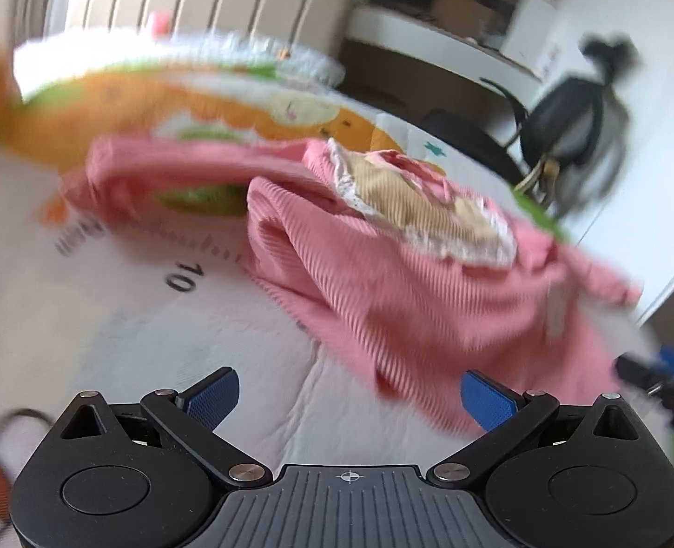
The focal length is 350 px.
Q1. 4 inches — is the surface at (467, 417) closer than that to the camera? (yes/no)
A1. no

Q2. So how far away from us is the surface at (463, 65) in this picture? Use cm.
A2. Depth: 125.1 centimetres.

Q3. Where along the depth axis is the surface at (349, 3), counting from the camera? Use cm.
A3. Estimated at 108.2 centimetres.

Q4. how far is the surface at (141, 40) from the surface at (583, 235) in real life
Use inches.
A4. That's roughly 74.2 inches.

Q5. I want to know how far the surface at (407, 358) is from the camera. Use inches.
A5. Approximately 8.3 inches.

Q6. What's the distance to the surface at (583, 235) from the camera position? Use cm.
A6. About 92.9 centimetres from the camera.

